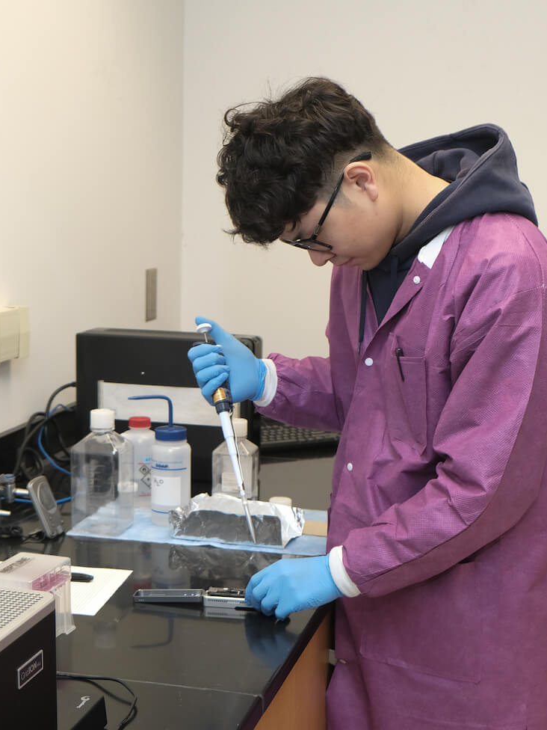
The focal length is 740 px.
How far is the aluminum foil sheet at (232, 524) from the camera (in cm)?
123.9
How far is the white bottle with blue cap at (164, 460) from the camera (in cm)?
131.2
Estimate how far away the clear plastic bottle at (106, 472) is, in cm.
132.7
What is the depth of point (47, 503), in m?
1.223
